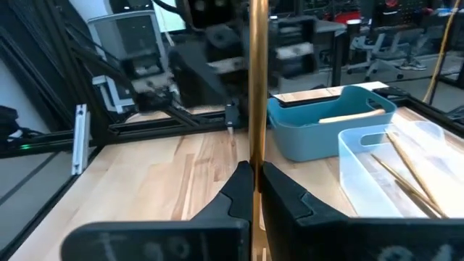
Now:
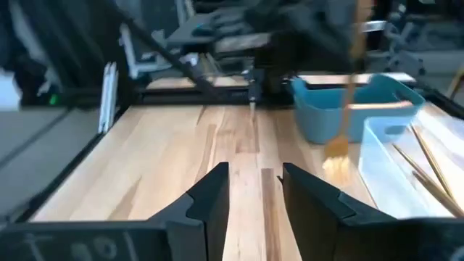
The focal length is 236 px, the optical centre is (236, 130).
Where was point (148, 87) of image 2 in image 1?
[126, 122]
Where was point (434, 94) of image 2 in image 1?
[407, 99]
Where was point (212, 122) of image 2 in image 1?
[190, 152]
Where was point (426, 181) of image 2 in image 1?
[408, 189]
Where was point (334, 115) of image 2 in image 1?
[308, 131]
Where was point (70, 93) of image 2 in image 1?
[44, 136]
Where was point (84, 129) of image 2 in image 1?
[57, 173]
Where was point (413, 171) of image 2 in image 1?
[395, 180]
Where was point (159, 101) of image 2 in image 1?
[136, 136]
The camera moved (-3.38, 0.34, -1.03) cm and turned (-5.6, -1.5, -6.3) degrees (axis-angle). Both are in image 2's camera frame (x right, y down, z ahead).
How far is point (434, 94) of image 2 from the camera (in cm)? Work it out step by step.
Match in image 1: (407, 99)
Lens distortion: small
Corrected for the turn = (407, 99) rotated by (5.6, 1.5, 6.3) degrees = (423, 94)
Parallax in x = 423 - 434 = -11 px
Pixels from centre = 423 - 236 = 187 px
Depth = (focal length × move right - pixels from centre × move ahead) / parallax = (236 × (-3.38) - 187 × (-1.03)) / (-11) = (-797.68 - (-192.61)) / (-11) = -605.07 / (-11) = 55.0 cm
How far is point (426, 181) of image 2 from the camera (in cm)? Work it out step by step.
Match in image 1: (408, 189)
Lens distortion: small
Corrected for the turn = (408, 189) rotated by (5.6, 1.5, 6.3) degrees = (407, 185)
Parallax in x = 407 - 426 = -19 px
Pixels from centre = 407 - 236 = 171 px
Depth = (focal length × move right - pixels from centre × move ahead) / parallax = (236 × (-3.38) - 171 × (-1.03)) / (-19) = (-797.68 - (-176.13)) / (-19) = -621.55 / (-19) = 32.7 cm
